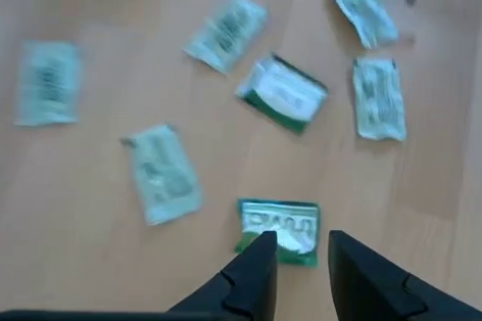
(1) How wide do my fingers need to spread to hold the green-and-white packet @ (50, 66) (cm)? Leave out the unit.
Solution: 4.1
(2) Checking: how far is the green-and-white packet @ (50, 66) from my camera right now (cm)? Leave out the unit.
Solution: 22.4
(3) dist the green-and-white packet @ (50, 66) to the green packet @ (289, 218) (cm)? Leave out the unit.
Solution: 19.2
